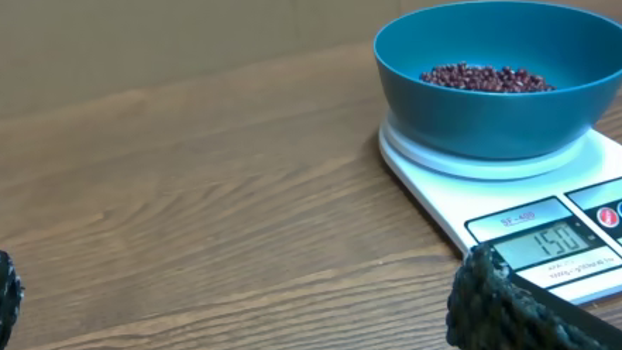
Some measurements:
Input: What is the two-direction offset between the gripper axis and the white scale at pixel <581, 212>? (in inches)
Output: 8.4 in to the right, 4.3 in down
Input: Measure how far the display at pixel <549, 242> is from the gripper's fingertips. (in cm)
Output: 26.1 cm
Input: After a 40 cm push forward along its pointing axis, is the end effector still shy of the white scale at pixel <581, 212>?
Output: no
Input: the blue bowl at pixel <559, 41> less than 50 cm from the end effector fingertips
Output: yes
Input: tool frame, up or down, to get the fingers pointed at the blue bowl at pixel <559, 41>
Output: down
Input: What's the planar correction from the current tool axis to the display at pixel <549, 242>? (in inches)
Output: 7.3 in to the right, 4.6 in down
